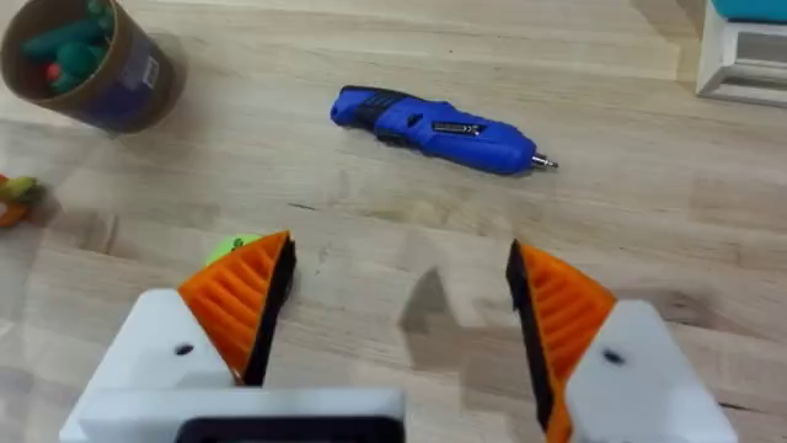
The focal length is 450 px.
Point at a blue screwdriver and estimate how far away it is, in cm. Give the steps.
Pixel: (419, 123)
Opposite edges: (336, 100), (556, 162)
Span in pixels = sqrt((556 - 336)^2 + (162 - 100)^2) = 229 px
True span: about 22.5 cm
Depth = focal length * true span / span in pixels = 450 * 22.5 / 229 = 44.2 cm
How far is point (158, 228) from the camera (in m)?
0.496
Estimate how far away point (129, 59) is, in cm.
46.7
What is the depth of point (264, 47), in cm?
52.7
